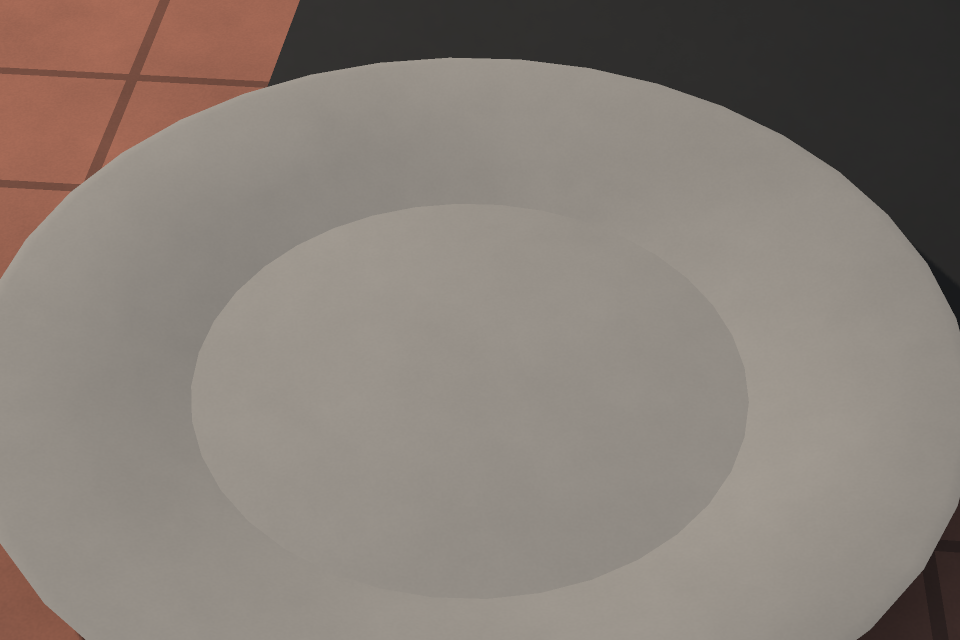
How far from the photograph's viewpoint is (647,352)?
1.393 feet

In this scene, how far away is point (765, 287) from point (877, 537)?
0.093 metres

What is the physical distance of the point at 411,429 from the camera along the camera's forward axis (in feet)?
1.324

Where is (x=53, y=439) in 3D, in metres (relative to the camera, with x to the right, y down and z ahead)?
(-0.100, 0.028, 0.386)

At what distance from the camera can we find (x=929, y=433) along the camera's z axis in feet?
1.267

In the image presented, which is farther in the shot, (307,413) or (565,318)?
(565,318)

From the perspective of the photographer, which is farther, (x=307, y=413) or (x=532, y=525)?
(x=307, y=413)

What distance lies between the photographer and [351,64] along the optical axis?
52.7cm

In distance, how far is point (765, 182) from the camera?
1.507ft

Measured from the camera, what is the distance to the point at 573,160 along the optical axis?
47.5 cm

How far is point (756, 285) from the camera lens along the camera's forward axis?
0.438m

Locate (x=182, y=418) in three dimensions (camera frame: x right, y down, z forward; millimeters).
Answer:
(-73, 24, 405)

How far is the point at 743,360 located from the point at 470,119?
0.116 meters

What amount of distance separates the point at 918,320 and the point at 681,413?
0.065 m

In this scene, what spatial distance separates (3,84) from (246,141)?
0.098 metres

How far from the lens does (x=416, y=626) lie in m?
0.355

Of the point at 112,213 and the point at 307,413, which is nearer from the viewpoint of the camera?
the point at 307,413
